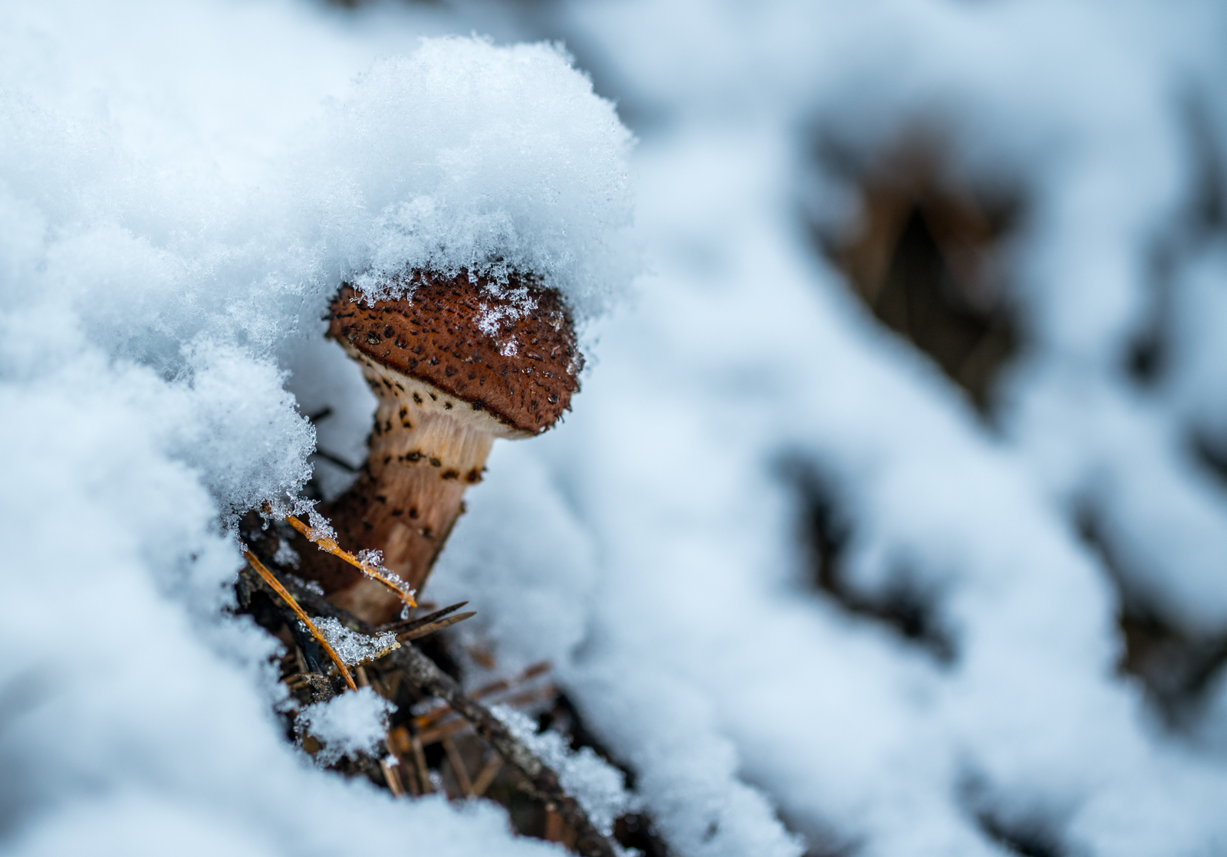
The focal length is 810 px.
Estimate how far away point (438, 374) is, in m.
0.128
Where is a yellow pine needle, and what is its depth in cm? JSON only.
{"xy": [300, 615], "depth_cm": 12.4}
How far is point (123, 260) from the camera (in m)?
0.115
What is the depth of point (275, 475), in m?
0.122
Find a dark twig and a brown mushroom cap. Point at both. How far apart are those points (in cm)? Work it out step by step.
Dark twig: at (420, 619), depth ~ 14.0 cm
Brown mushroom cap: at (470, 347), depth ~ 12.9 cm
Difference in the image plane ~ 4.7 cm
Depth difference = 14.0 - 12.9 = 1.1 cm
Distance = sqrt(difference in the image plane**2 + depth difference**2) = sqrt(4.7**2 + 1.1**2) = 4.8 cm
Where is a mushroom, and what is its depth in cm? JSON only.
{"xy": [439, 413], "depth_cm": 14.4}
